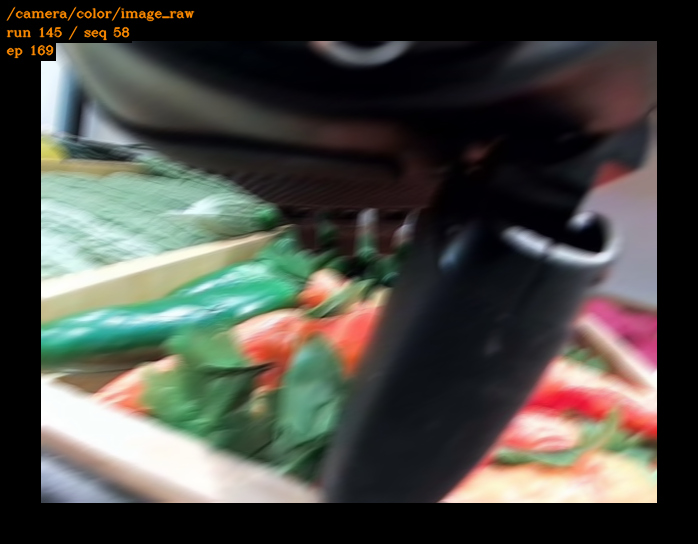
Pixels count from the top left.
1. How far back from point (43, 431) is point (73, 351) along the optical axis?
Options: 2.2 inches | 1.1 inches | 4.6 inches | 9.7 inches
2.2 inches
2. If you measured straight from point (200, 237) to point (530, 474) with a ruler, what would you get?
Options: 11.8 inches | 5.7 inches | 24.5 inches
11.8 inches
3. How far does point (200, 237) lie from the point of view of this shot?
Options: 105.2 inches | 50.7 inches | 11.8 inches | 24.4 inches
11.8 inches
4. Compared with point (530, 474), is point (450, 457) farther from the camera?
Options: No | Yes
No
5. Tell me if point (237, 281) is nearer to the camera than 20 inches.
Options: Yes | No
Yes
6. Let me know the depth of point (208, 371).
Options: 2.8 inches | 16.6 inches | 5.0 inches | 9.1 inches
5.0 inches
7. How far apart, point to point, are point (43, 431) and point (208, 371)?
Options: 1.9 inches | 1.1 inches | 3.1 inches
1.9 inches
